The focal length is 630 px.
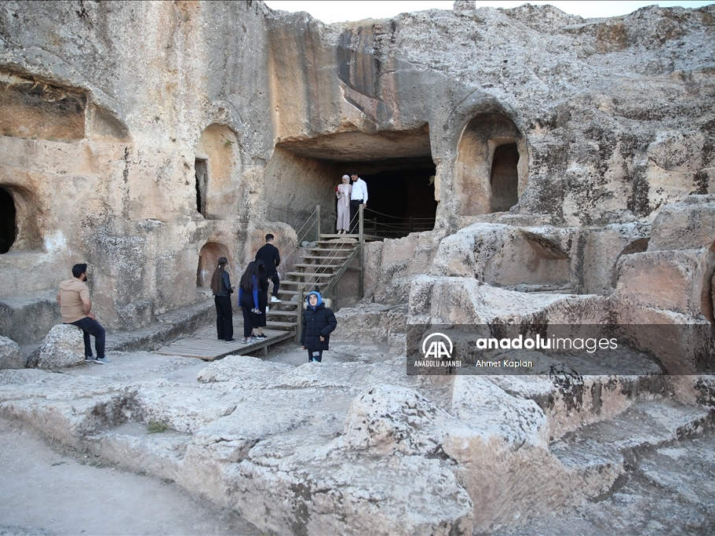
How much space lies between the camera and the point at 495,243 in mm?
6589

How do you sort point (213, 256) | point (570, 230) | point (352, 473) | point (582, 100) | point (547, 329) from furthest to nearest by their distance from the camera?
point (213, 256)
point (582, 100)
point (570, 230)
point (547, 329)
point (352, 473)

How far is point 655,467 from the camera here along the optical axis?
3950mm

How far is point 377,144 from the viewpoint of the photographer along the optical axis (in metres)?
11.1

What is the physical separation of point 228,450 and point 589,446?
2.16 metres

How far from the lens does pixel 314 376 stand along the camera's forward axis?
16.0 feet

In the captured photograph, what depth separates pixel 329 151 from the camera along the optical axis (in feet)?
37.8

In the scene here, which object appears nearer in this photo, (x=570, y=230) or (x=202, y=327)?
(x=570, y=230)

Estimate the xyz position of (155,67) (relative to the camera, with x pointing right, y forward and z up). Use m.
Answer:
(-2.68, 8.38, 2.67)

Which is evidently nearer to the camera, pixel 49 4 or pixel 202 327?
pixel 49 4

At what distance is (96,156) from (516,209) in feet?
17.8

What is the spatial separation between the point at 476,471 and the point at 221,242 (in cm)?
714

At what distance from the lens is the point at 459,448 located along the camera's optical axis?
3.13m

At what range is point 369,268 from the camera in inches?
397

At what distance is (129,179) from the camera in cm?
824

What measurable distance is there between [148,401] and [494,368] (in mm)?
2389

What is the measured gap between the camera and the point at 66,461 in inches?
157

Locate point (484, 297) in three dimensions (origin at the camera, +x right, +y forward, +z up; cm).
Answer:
(98, 492, -22)

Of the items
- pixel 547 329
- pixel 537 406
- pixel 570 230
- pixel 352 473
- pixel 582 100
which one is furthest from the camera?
pixel 582 100

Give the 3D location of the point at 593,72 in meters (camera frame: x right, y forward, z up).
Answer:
(3.12, 8.43, 2.58)

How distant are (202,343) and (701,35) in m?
7.51

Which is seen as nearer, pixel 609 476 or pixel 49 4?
pixel 609 476

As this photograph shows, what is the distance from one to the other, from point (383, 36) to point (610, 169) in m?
4.14
